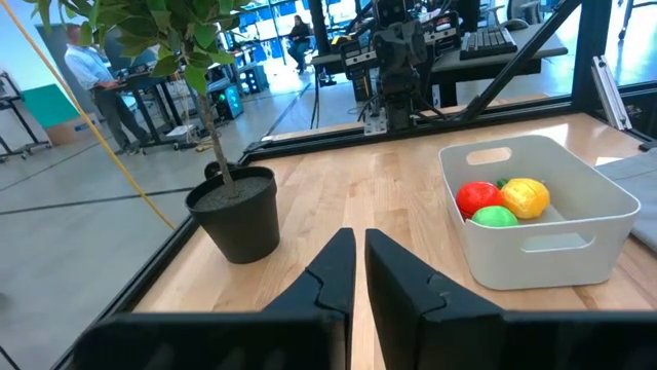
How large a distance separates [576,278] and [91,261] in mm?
2665

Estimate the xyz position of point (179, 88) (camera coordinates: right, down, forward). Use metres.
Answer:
(-2.019, -1.318, 4.388)

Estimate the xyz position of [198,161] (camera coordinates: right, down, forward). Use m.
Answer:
(-1.391, -0.277, 3.479)

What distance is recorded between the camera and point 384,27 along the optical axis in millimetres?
530

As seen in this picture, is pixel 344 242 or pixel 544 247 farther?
pixel 544 247

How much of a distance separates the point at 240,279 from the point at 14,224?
391.9 centimetres

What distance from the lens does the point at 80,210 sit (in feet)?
10.053

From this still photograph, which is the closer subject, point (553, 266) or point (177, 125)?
point (553, 266)

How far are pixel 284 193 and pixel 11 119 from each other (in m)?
6.380

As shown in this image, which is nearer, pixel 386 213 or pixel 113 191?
pixel 386 213

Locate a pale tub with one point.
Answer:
(534, 222)

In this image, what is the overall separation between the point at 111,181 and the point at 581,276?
4.162 metres

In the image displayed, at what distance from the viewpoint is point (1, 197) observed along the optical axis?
3851 millimetres

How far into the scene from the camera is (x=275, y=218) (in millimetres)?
457

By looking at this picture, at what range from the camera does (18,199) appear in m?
3.682

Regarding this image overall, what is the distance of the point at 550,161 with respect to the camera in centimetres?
40.8

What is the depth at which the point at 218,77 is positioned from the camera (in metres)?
4.707

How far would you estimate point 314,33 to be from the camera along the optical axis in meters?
1.156
